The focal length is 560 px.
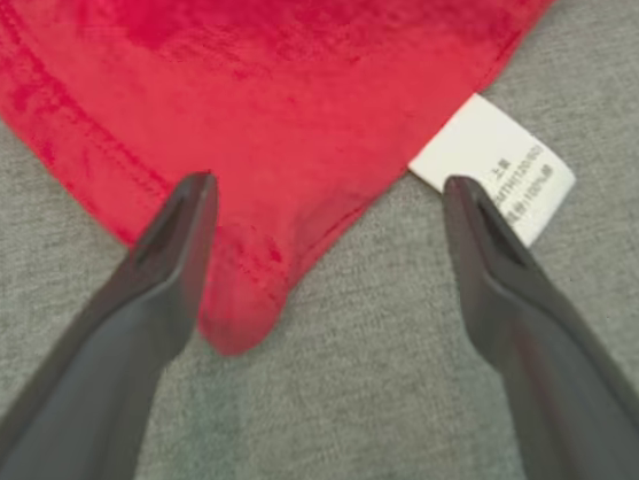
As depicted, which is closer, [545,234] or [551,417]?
[551,417]

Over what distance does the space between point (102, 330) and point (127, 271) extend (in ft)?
0.036

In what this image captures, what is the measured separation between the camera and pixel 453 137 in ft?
0.431

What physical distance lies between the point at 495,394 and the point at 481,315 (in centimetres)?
4.1

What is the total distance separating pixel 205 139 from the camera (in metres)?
0.131

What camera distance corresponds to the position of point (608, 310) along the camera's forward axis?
12.6 centimetres

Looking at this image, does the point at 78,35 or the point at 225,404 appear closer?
the point at 225,404

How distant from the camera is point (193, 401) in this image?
0.387 ft

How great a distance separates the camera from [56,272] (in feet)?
0.406

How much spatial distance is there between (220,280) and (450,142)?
2.42 inches

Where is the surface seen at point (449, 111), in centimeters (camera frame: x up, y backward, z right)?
(3.1, -13.3, 3.2)

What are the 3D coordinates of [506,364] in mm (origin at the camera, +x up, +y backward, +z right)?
(-17, -81, 26)

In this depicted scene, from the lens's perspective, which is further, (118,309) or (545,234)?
(545,234)

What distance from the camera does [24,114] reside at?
0.125 m

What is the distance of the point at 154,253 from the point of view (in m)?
0.087

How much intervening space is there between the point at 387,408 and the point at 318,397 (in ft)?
0.046

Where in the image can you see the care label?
(492, 170)

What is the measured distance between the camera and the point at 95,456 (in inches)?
2.59
